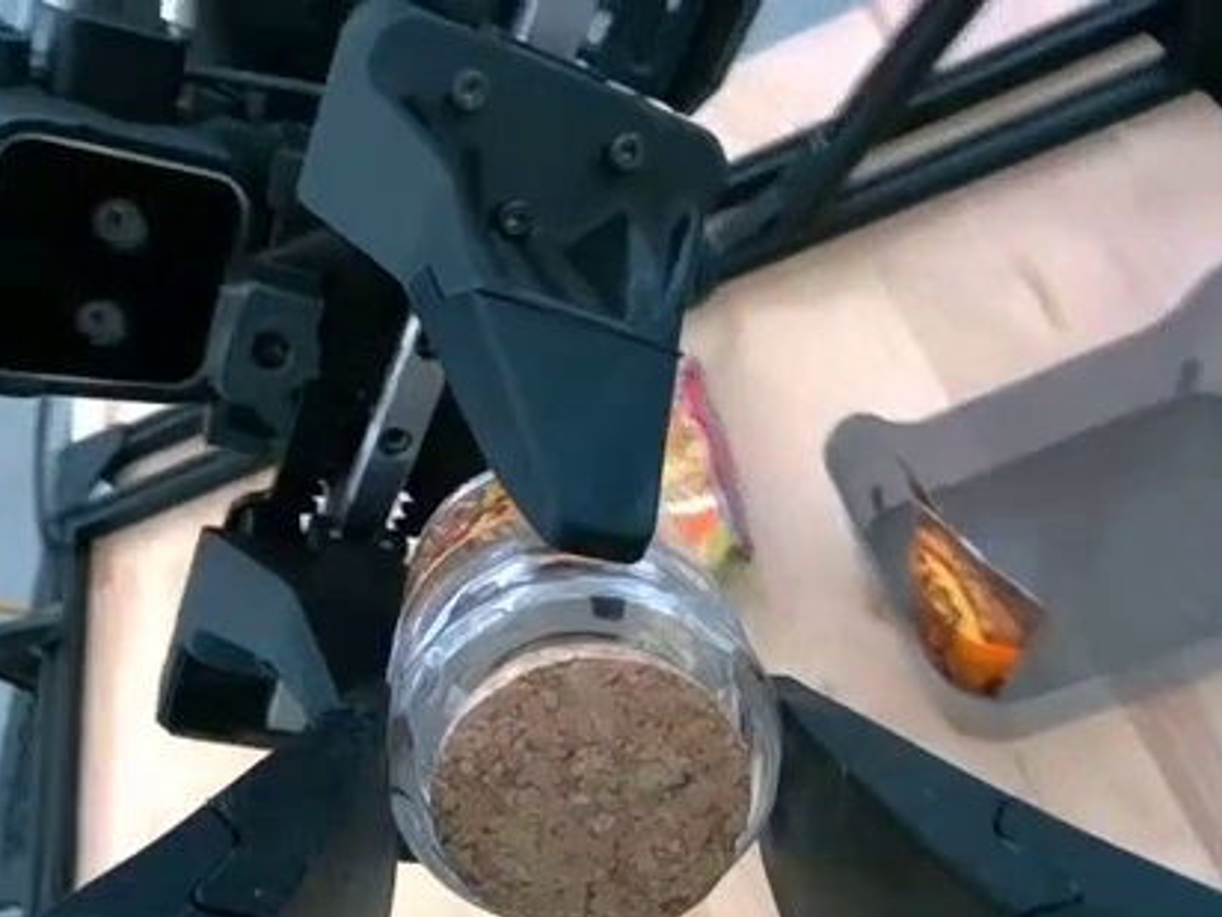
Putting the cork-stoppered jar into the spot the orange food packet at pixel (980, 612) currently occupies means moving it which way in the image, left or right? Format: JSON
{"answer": "right"}
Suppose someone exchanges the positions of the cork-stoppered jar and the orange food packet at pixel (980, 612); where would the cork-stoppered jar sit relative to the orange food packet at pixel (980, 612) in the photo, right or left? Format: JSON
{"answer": "right"}
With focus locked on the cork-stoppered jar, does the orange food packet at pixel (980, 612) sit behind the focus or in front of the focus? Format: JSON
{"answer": "behind the focus"}
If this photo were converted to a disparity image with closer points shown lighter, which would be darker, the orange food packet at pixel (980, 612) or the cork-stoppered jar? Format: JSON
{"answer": "the orange food packet"}
